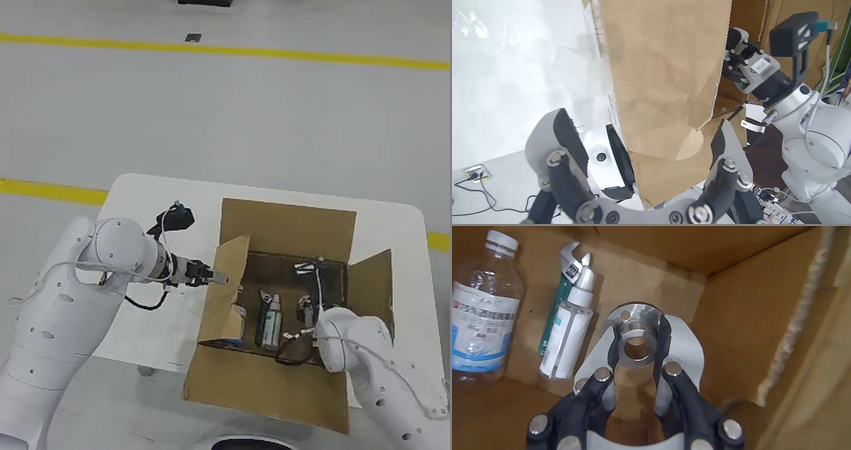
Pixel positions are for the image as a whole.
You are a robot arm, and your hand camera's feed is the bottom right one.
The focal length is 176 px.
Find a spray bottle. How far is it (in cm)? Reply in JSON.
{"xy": [569, 328], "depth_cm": 19.5}
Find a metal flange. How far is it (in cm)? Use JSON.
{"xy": [632, 314], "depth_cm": 13.5}
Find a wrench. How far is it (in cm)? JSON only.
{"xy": [570, 254], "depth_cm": 21.0}
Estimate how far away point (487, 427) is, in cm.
15.8
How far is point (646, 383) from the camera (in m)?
0.238
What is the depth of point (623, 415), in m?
0.242
